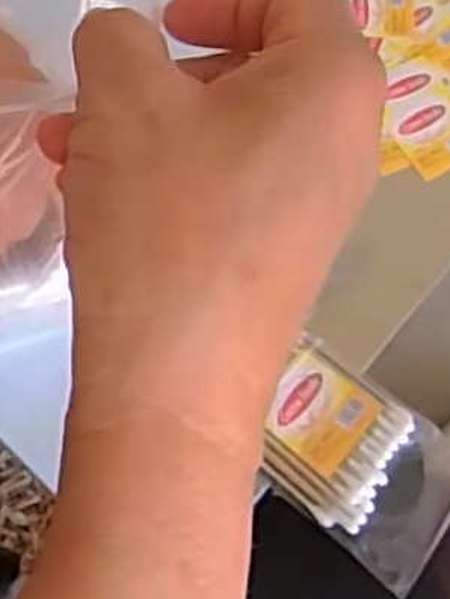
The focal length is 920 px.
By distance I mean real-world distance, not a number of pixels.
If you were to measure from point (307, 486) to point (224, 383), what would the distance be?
0.783 feet

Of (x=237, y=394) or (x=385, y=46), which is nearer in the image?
(x=237, y=394)

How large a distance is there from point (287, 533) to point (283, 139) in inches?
11.10

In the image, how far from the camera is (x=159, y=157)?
0.175 metres

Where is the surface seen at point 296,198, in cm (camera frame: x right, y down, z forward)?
(1.4, -2.0, 18.2)

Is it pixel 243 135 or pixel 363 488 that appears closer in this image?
pixel 243 135

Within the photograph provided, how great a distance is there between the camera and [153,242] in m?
0.173

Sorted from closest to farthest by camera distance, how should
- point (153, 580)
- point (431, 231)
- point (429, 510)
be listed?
point (153, 580)
point (429, 510)
point (431, 231)

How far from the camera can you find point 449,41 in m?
0.490

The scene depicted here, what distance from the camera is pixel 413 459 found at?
0.409 m

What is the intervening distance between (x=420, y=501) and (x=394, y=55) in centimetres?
23.3

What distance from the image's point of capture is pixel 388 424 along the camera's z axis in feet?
1.341

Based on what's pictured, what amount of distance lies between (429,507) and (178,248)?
263 mm

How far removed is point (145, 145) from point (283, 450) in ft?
0.828

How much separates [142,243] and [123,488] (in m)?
0.044

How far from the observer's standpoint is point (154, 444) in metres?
0.171

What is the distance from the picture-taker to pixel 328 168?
0.614 feet

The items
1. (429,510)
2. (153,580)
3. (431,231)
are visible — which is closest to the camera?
(153,580)

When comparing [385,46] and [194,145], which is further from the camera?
[385,46]

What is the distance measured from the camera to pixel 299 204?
0.183 metres

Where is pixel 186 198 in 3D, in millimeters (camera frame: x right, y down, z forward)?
(-7, -19, 173)

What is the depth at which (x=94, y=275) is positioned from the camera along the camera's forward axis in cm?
17.5

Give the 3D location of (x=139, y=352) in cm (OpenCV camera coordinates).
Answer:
(-1.6, 0.9, 17.1)
